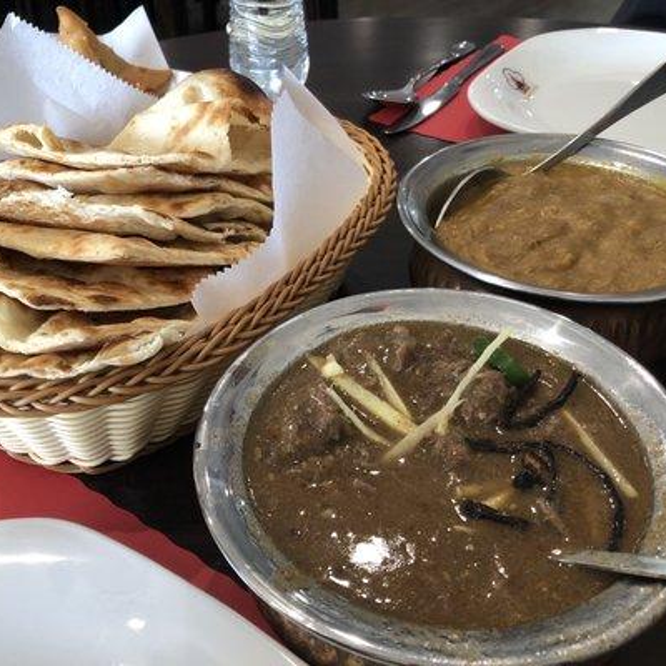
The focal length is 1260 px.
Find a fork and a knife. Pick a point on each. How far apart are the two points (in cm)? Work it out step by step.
Fork: pixel (422, 75), depth: about 114.8 cm
Knife: pixel (445, 90), depth: about 112.3 cm
Difference in the image plane: about 2.6 cm
Depth difference = 114.8 - 112.3 = 2.5 cm
Total distance = sqrt(difference in the image plane^2 + depth difference^2) = sqrt(2.6^2 + 2.5^2) = 3.6 cm
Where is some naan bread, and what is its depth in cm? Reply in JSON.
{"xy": [99, 210], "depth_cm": 79.1}
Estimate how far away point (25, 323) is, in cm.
77.8
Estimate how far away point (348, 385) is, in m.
0.736
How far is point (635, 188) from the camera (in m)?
0.901
